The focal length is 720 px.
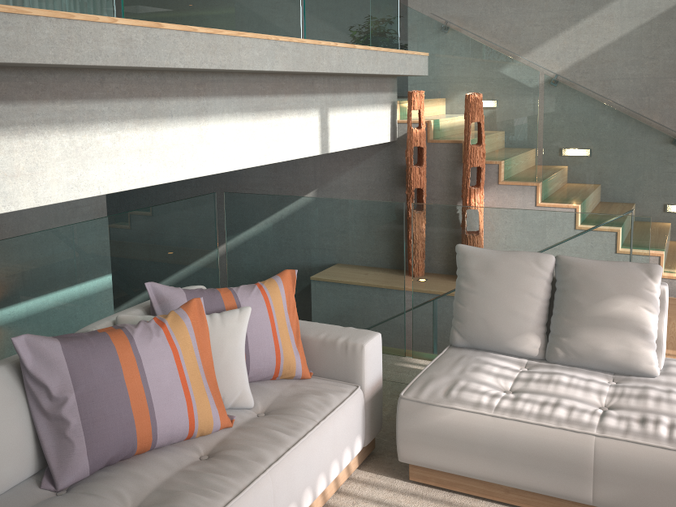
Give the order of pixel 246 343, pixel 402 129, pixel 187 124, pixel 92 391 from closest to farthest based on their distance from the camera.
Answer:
1. pixel 92 391
2. pixel 246 343
3. pixel 187 124
4. pixel 402 129

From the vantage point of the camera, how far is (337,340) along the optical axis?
3.19 meters

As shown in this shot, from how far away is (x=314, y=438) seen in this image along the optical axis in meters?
2.77

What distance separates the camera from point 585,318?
3.26 meters

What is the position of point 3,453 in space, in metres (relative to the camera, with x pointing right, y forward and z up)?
(-1.08, 2.38, -0.64)

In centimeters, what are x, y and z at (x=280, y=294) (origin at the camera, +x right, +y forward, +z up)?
(-25, 320, -18)

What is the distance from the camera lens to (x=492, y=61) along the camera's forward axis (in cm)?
599

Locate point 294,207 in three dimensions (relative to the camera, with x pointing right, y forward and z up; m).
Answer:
(-0.28, 4.69, 0.30)

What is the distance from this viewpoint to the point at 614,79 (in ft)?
22.3

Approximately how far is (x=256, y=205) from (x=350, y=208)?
70 cm

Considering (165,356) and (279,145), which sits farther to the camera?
(279,145)

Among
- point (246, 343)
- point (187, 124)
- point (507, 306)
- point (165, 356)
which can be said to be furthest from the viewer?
point (187, 124)

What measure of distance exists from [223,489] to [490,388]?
1271 millimetres

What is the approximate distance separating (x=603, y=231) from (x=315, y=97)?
2196 millimetres

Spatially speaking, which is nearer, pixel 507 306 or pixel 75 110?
pixel 75 110

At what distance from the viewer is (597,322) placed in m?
3.23

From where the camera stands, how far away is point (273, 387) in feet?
10.2

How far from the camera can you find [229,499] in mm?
2322

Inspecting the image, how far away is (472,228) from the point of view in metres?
4.17

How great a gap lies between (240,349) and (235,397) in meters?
0.19

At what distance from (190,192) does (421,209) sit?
12.9 ft

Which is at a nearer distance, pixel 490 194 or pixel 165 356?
pixel 165 356

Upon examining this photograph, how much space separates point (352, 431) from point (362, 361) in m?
0.29
